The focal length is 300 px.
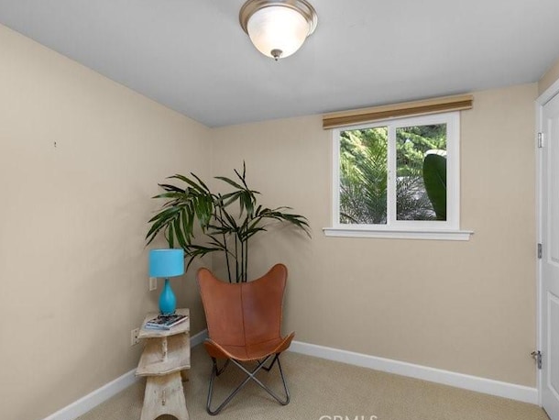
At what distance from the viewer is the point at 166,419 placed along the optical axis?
6.44 feet

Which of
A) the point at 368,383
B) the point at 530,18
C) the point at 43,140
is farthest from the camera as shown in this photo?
the point at 368,383

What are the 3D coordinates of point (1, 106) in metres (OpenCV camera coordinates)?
(-1.49, -0.55, 1.61)

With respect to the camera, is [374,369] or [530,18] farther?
[374,369]

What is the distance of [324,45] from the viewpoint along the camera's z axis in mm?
1729

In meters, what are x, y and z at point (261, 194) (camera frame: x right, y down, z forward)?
(-0.19, -0.15, 3.14)

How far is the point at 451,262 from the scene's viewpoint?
241cm

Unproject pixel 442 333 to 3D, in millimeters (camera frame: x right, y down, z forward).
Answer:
(1295, 983, 2437)

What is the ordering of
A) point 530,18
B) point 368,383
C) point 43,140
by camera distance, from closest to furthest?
point 530,18, point 43,140, point 368,383

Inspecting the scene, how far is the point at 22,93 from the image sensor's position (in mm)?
1708

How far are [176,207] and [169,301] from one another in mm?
682

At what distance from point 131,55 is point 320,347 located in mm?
2768

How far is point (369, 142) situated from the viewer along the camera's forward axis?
2.76 meters

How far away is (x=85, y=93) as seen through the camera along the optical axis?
2046mm

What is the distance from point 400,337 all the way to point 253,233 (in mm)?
1543

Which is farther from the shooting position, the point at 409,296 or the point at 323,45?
the point at 409,296

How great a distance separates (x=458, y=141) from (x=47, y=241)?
116 inches

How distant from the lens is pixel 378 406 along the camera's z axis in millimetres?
2117

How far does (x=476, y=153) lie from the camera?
2.33 metres

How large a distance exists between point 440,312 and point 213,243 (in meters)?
2.04

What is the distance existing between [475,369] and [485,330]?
0.31m

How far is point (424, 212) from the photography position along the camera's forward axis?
2.56 meters
